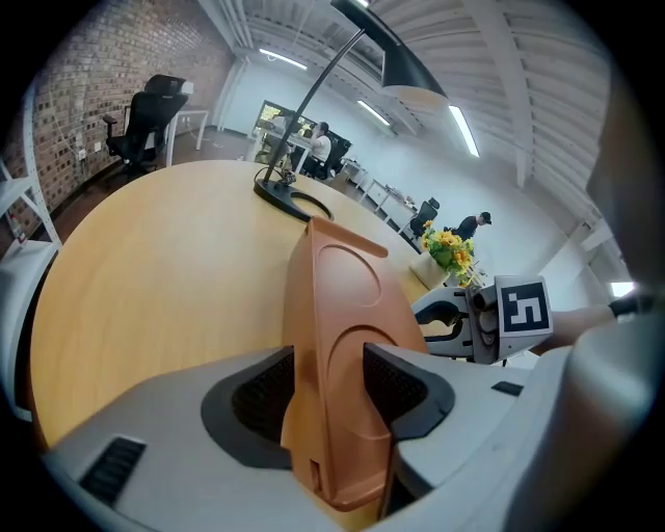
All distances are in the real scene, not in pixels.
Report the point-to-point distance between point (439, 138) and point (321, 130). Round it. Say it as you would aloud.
Three hundred six centimetres

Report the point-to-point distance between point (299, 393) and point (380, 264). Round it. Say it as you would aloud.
Seventeen centimetres

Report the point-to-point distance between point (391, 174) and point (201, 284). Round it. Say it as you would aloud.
Four hundred eighty-six centimetres

